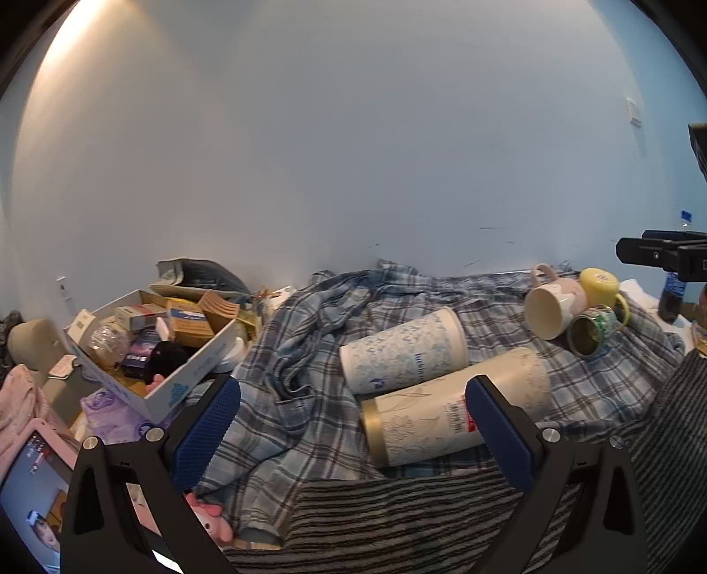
**Point to a plaid cloth, then give the depth in mm.**
300,397, 265 mm

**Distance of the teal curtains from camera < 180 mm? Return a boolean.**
This photo doesn't show any teal curtains.

**Where in the image can you see the pink-and-white mug?**
554,304

**How far does pixel 408,350 lie from the point of view of this shot? Measure in mm.**
It's roughly 277 mm from the lens.

**Do you have the striped blanket in sight? Return a boolean.**
True

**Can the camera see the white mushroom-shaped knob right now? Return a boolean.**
False

**does the camera sit more than 700 mm from pixel 511,164
Return a boolean.**
False

**Give a pixel on an open cardboard box, and its distance along the optical axis in mm.**
171,388, 225 mm

